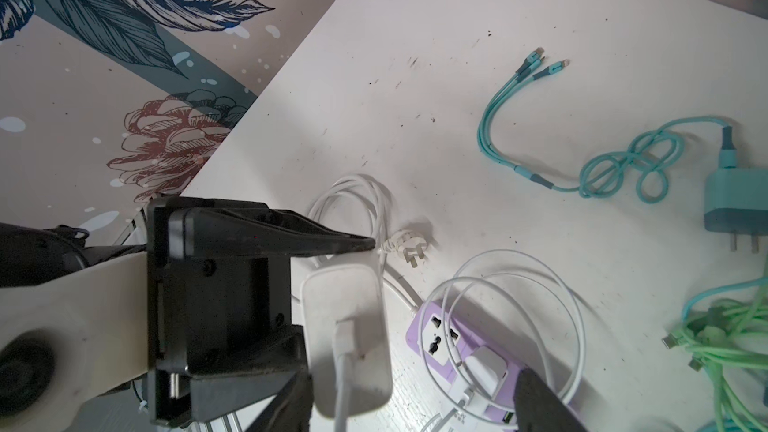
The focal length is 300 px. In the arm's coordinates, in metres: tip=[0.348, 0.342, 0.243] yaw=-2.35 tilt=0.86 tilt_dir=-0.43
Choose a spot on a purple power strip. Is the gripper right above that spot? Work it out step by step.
Purple power strip: at (433, 332)
Going straight down, the gripper lands at: (496, 339)
Gap right in the picture ≈ -0.057 m
Gap up in the picture ≈ 0.006 m
Picture right, in the arm's axes = (cos(yaw), sin(yaw)) = (cos(-2.35), sin(-2.35)) = (-0.703, -0.711)
Picture up, in the arm's axes = (-sin(yaw), cos(yaw)) = (0.711, -0.703)
Move = gap right * picture right + gap up * picture up = -0.057 * (-0.703, -0.711) + 0.006 * (0.711, -0.703) = (0.044, 0.036) m
Goal = tip + move = (0.348, 0.342) + (0.044, 0.036) = (0.392, 0.378) m
Distance to move = sqrt(0.044^2 + 0.036^2) = 0.057 m
Lined up (within 0.02 m)? 0.057 >= 0.02, so no
